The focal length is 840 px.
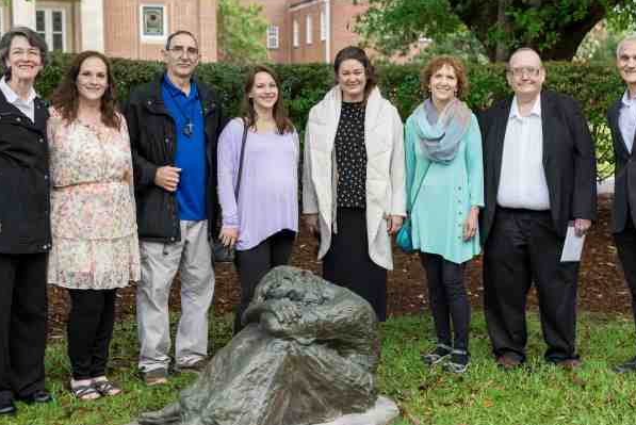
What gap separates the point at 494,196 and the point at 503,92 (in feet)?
17.0

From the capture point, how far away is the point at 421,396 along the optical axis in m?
5.33

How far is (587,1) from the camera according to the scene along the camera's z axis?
39.0 feet

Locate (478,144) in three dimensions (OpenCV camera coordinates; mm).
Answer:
(1087, -461, 5664)

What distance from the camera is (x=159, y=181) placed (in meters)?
5.42

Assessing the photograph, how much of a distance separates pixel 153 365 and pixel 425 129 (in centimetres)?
245

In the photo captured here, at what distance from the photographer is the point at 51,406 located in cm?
523

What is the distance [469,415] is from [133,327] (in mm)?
3498

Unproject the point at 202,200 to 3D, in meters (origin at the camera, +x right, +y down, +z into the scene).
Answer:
(-0.77, -0.08, 5.66)

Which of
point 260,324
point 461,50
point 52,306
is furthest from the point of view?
point 461,50

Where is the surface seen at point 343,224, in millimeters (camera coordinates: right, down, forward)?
(180, 82, 5904)

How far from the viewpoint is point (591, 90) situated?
10.5 metres

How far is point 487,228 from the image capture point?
18.8 feet

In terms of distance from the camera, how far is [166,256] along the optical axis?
5.63m

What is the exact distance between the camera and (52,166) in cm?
511

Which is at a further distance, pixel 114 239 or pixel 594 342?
pixel 594 342

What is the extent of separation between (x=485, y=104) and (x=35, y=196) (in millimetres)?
6961

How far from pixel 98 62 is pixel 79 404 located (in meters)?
2.13

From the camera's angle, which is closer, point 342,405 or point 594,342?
point 342,405

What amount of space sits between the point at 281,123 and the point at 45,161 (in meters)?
1.55

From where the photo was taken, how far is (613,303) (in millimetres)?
8170

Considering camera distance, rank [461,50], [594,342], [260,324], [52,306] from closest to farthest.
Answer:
[260,324] < [594,342] < [52,306] < [461,50]
